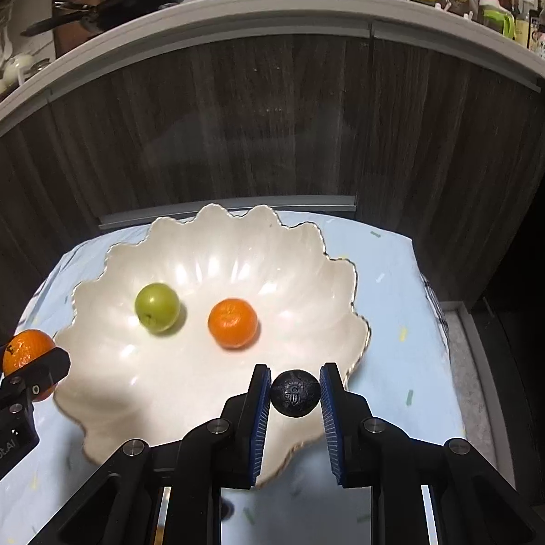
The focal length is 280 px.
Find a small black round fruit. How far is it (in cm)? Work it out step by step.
Position in the image: (294, 391)
Opposite edges: (295, 369), (295, 417)
Span in the image = 417 - 369 = 48 px
Physical span: about 2.1 cm
Distance = focal length * physical span / span in the image = 280 * 2.1 / 48 = 12.2 cm
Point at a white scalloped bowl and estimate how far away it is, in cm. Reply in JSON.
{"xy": [130, 383], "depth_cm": 23.8}
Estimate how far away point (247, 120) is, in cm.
39.9
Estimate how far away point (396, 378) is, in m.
0.238
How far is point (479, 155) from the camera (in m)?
0.414
